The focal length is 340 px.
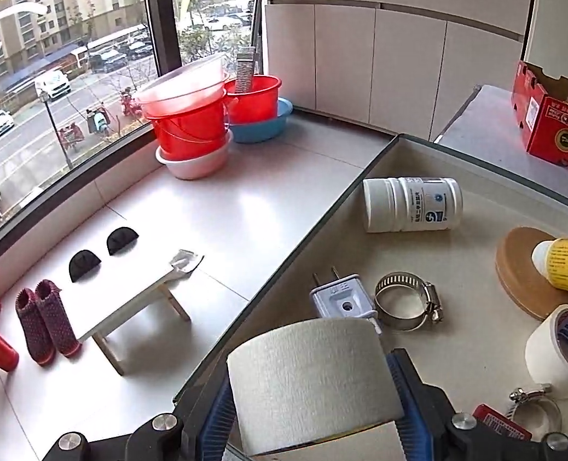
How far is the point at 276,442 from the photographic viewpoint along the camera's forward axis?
0.220 ft

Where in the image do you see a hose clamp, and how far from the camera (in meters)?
(407,300), 0.192 meters

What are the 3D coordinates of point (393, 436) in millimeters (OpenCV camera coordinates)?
(52, 98, 133)

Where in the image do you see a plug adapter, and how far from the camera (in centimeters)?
(342, 297), 17.7 centimeters

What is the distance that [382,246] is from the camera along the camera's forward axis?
22.6 centimetres

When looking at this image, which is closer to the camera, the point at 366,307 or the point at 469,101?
the point at 366,307

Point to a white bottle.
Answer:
(412, 204)

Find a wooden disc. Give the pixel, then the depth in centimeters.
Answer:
(519, 272), 18.0 centimeters

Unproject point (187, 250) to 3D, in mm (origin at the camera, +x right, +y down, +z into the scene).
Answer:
(-302, 56, 1021)

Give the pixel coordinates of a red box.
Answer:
(503,426)

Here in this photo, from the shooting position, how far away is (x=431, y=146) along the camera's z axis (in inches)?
10.98

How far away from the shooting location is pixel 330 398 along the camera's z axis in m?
0.072

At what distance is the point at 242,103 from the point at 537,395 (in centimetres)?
142.5

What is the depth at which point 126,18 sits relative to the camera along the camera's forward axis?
3.531 ft

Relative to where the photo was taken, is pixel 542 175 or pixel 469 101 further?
pixel 469 101

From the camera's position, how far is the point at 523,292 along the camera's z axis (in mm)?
171

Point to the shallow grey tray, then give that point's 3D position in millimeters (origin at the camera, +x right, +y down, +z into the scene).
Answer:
(481, 176), at (174, -53, 261)

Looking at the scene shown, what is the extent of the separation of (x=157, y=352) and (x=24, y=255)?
76.0cm

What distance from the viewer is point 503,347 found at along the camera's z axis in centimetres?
16.0

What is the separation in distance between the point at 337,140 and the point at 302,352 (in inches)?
57.95

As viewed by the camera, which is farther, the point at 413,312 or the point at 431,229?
the point at 431,229

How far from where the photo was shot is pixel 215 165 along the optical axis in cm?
131.5

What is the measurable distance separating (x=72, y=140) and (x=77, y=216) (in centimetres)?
31.2
